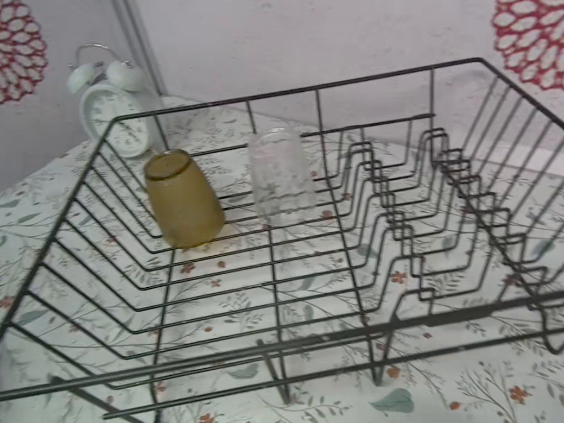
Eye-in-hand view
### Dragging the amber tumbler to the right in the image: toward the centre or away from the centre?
toward the centre

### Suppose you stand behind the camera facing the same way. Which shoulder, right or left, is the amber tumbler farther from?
right

